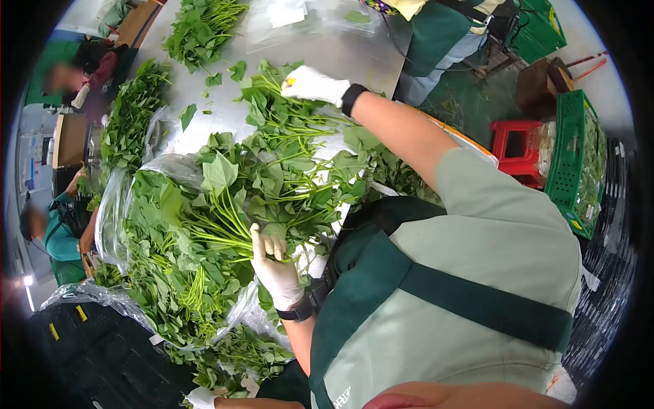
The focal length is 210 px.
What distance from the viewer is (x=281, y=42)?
468mm

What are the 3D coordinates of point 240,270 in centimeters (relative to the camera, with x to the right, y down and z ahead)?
(-19.2, 16.2, 43.7)

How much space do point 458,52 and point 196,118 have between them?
836 millimetres

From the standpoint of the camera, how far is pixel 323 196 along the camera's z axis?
47.6cm

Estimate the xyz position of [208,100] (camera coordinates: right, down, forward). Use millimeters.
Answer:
(-356, -306, 521)

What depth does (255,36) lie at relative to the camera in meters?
0.475

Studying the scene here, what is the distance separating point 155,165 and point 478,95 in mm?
1779

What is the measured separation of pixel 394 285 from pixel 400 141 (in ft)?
0.715

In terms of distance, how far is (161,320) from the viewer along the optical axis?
45.3cm

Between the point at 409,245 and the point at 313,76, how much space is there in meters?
0.330

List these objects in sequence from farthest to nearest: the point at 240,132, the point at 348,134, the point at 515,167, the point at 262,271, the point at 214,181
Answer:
the point at 515,167 > the point at 240,132 > the point at 348,134 > the point at 214,181 > the point at 262,271

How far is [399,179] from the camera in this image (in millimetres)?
1003

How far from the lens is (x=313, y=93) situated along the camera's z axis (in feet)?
1.158

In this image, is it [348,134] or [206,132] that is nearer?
[348,134]

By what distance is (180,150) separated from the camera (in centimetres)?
57.2

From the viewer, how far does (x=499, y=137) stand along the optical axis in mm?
942

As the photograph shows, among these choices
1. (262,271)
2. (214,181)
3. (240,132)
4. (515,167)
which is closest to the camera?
(262,271)

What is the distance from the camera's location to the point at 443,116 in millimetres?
1144

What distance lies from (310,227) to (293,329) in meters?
0.243

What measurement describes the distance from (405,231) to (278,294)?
9.26 inches

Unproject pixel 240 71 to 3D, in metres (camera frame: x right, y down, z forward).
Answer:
(-0.239, -0.374, 0.488)

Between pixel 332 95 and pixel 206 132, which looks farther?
pixel 206 132
